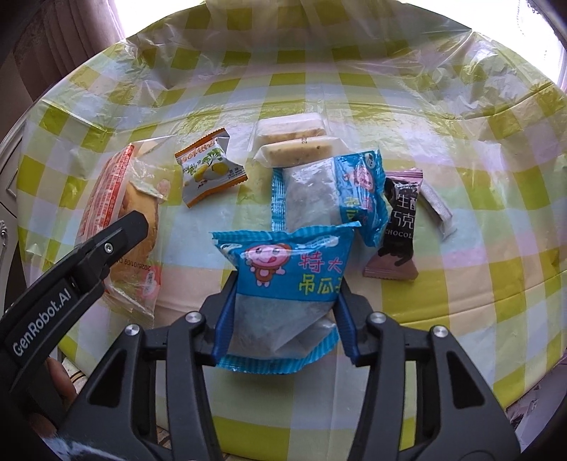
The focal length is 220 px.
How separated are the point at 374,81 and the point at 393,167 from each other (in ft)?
0.67

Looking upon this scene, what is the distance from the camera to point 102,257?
7.4 centimetres

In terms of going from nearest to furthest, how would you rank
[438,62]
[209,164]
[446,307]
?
1. [446,307]
2. [209,164]
3. [438,62]

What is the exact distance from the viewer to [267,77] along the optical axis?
1.011ft

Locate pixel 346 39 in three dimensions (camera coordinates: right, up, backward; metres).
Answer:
(0.117, 0.357, -0.306)

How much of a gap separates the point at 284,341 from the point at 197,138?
9.38 inches

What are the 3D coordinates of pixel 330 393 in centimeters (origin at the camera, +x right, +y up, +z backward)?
(2.7, -10.8, -10.3)

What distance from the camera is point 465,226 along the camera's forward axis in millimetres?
147

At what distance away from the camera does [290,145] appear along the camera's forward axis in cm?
16.4

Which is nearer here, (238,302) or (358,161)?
(238,302)

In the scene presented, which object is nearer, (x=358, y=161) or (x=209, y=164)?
(x=358, y=161)

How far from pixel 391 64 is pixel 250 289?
0.43 m

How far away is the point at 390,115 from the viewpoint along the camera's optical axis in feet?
0.75

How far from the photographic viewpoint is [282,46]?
1.139ft

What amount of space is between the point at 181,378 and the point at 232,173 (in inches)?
6.18

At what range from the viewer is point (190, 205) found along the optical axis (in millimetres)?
182

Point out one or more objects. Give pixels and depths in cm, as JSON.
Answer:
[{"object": "blue seed packet", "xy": [287, 283], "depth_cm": 9.2}]

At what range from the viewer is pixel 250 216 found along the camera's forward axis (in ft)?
0.56
